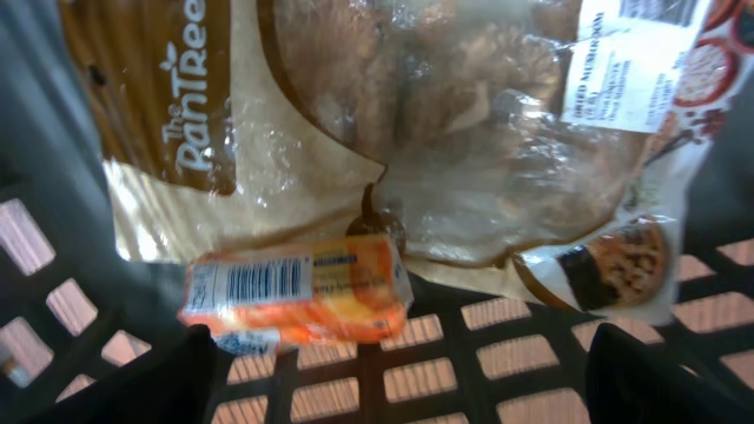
[request] Need to know how long the small orange packet is before moving on.
Options: 117 millimetres | 178 millimetres | 270 millimetres | 77 millimetres
[reply] 77 millimetres
[request] Before I do anything, I need to know how wide the small orange packet is.
Options: 35 millimetres | 110 millimetres | 62 millimetres
[reply] 35 millimetres
[request] Estimate the camera's range to the small orange packet.
Options: 29 millimetres | 59 millimetres | 121 millimetres
[reply] 121 millimetres
